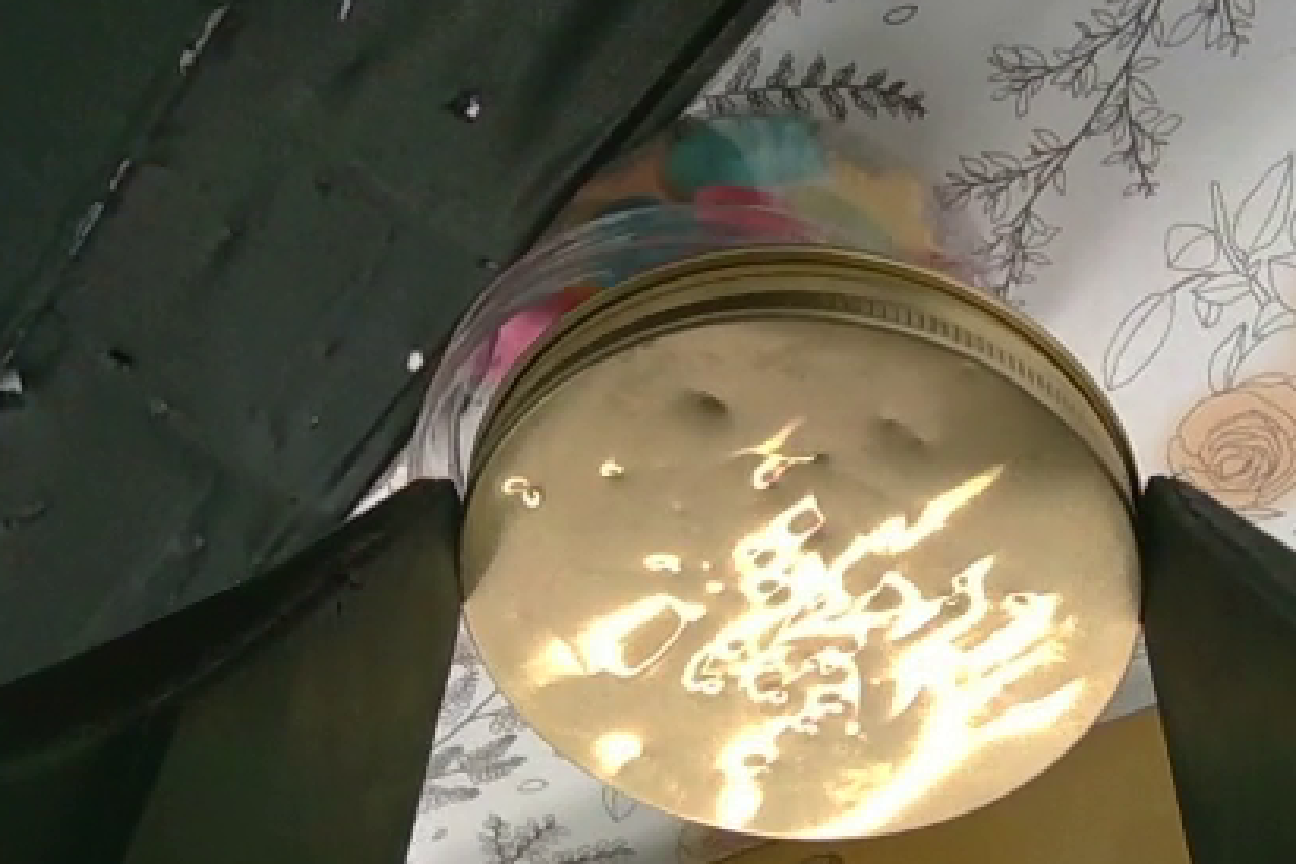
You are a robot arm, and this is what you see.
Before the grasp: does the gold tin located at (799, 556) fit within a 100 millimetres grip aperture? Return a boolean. true
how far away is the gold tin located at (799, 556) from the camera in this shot The gold tin located at (799, 556) sits about 14.0 centimetres away.
